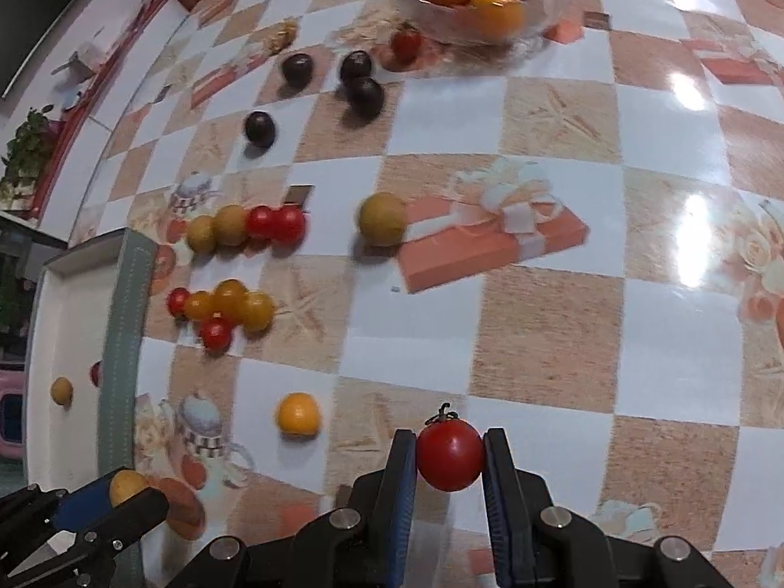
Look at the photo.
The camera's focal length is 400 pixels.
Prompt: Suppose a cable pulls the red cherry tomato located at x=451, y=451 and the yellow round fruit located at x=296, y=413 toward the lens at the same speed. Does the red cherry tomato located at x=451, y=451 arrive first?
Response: Yes

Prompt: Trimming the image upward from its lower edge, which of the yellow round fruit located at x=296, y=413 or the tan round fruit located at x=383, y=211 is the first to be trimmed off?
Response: The yellow round fruit

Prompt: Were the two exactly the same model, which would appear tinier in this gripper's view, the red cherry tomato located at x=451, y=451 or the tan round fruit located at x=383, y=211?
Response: The tan round fruit

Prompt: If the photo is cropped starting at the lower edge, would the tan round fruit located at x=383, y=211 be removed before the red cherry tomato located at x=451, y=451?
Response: No

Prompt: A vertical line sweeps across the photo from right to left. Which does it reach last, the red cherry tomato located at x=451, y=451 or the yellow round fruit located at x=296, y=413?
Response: The yellow round fruit

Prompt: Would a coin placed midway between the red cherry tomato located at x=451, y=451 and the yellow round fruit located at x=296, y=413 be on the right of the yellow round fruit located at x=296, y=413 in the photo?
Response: Yes

